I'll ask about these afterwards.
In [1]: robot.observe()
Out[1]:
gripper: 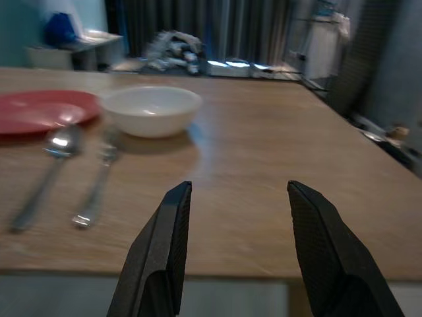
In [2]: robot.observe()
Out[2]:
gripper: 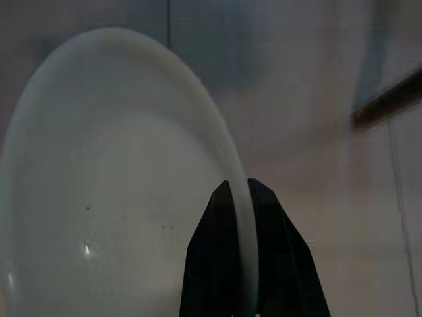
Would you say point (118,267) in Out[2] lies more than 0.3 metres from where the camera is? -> nope
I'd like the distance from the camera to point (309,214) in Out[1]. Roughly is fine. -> 0.08 metres
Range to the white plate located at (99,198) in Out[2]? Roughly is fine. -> 0.14 metres
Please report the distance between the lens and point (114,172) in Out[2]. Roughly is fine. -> 0.14 metres
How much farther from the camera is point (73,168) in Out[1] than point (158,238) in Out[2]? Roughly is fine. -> 0.14 metres
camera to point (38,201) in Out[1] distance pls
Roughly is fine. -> 0.24 metres
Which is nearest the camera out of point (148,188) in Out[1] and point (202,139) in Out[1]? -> point (148,188) in Out[1]
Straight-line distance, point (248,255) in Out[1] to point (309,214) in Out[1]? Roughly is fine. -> 0.12 metres
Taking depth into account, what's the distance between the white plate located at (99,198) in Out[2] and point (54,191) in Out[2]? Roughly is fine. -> 0.04 metres
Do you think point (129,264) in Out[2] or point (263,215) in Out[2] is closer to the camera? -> point (263,215) in Out[2]
